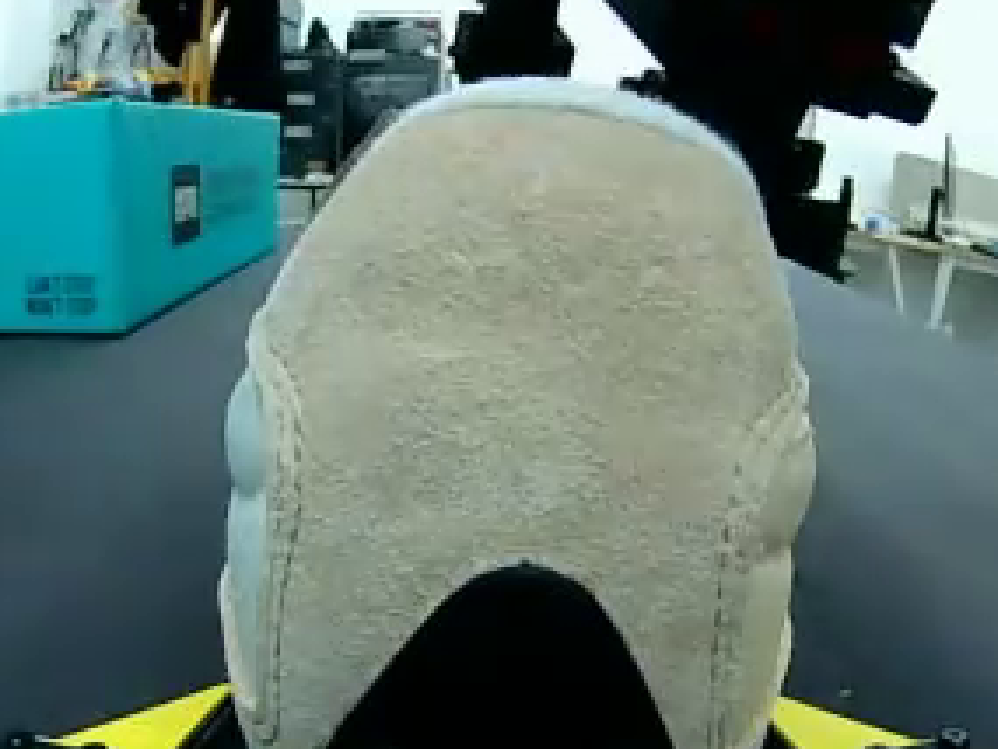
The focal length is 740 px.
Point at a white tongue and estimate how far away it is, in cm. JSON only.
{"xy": [523, 334], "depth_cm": 7.3}
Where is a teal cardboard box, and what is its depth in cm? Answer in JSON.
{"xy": [57, 218], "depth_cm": 36.7}
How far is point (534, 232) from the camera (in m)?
0.071
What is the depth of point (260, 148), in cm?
63.1
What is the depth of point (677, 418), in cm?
7.4
